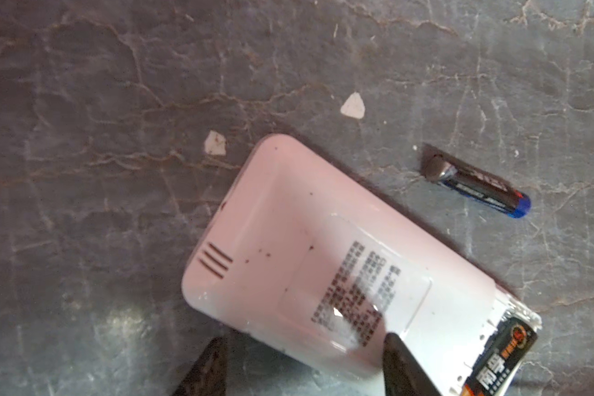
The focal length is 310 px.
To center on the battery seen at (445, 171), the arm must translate right.
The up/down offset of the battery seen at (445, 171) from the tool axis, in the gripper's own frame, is 4.1 centimeters up.
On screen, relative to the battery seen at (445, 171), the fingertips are lower.
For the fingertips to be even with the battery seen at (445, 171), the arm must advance 3.5 centimeters.
